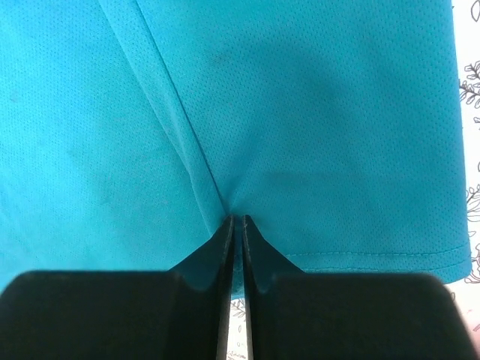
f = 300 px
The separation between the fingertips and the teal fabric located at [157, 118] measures 0.06 m.
